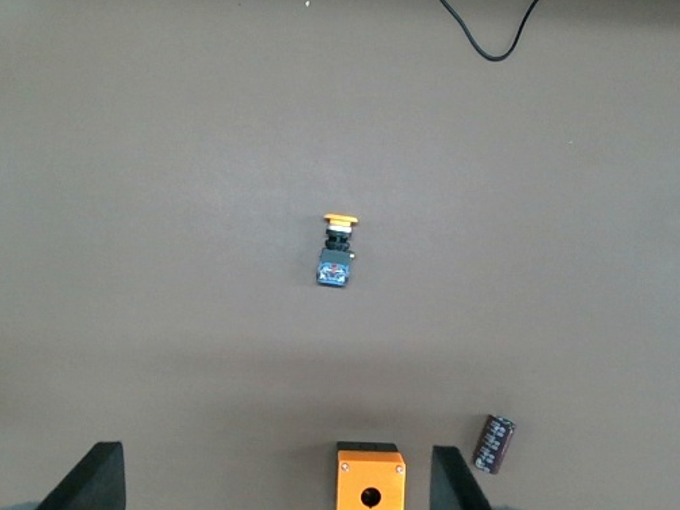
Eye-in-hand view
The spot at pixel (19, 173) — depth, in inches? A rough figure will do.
Roughly 24 inches.

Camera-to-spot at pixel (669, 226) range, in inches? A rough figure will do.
It's roughly 25 inches from the lens.

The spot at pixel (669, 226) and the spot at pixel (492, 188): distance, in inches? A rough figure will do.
Just about 9 inches.

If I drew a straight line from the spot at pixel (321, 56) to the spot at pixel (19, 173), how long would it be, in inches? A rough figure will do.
It's about 15 inches.

